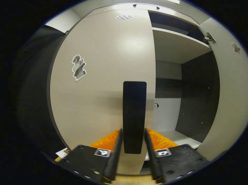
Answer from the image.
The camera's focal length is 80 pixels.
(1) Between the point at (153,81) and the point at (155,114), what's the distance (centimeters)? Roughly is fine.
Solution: ~34 centimeters
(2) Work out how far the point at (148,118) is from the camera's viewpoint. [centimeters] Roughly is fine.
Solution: ~13 centimeters
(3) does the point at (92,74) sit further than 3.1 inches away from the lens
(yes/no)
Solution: yes
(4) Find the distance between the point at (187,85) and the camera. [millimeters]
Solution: ~327 millimeters
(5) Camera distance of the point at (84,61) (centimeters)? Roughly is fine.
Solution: ~14 centimeters
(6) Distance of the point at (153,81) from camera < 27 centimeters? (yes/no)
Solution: yes
